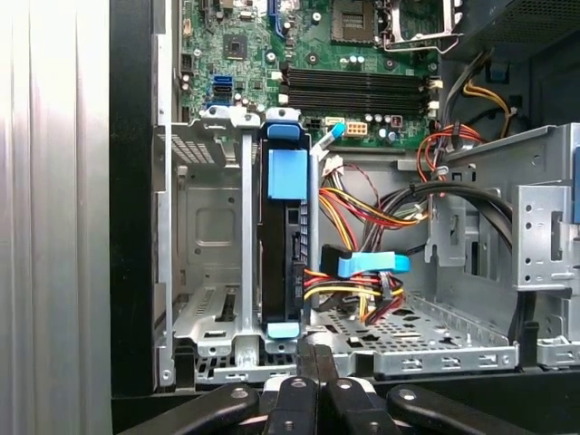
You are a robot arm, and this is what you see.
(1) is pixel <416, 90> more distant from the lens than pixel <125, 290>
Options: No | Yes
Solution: Yes
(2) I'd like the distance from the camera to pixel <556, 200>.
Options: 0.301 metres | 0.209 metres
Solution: 0.209 metres
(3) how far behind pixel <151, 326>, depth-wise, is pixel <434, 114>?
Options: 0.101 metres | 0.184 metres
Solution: 0.184 metres
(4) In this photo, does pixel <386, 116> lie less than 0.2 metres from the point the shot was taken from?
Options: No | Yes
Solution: No
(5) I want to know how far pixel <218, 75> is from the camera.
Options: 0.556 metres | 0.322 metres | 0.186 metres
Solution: 0.322 metres
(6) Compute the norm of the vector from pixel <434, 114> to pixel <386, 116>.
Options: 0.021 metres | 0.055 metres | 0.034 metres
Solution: 0.055 metres
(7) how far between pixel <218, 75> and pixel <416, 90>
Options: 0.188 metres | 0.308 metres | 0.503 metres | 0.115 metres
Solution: 0.188 metres
